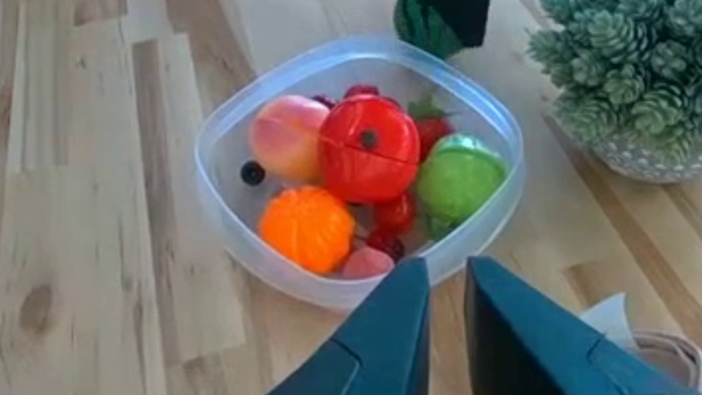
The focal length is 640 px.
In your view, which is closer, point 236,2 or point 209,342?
point 209,342

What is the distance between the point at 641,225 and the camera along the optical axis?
404mm

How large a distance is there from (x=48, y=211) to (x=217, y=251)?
0.121 metres

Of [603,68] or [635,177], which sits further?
[635,177]

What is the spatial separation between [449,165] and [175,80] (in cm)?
25.0

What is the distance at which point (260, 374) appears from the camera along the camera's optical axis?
13.87 inches

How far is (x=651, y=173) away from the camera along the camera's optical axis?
403mm

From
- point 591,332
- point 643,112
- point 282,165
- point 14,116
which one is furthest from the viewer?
point 14,116

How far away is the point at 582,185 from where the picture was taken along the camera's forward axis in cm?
42.7

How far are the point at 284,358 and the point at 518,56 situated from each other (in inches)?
12.17

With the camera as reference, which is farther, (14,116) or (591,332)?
(14,116)

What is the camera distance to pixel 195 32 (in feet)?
1.806

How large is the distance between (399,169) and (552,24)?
10.19 inches

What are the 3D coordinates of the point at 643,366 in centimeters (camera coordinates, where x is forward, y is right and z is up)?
(6.7, 3.1, -1.8)

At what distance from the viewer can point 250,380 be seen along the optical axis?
1.149 ft

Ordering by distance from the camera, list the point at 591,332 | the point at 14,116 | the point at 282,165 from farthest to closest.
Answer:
the point at 14,116 > the point at 282,165 > the point at 591,332

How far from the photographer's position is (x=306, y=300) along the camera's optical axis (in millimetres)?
377

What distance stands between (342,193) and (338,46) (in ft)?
0.488

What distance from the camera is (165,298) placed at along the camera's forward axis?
0.386 metres

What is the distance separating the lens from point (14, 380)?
0.360 m

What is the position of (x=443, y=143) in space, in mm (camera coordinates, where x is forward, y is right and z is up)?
(381, 55, 32)

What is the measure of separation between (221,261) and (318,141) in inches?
3.69

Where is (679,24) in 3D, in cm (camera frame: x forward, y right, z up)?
(32.4, 17.2, 9.0)
